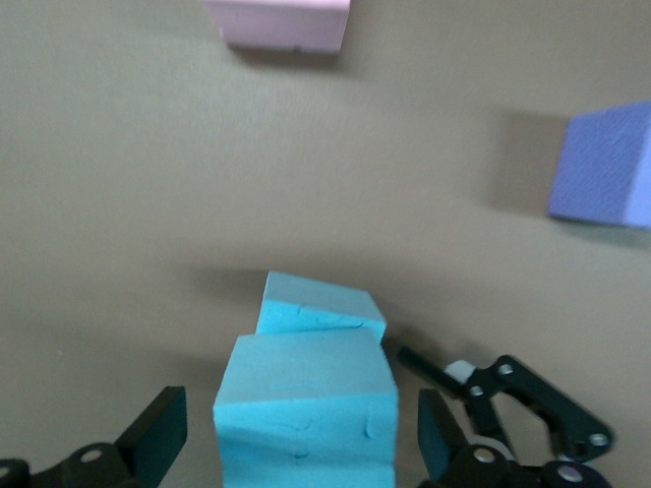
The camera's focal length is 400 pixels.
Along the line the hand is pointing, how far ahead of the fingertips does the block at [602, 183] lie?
4.5 centimetres
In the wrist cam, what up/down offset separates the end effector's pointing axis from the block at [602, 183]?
up by 9.2 centimetres
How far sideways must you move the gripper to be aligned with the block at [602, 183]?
right by 15.1 centimetres
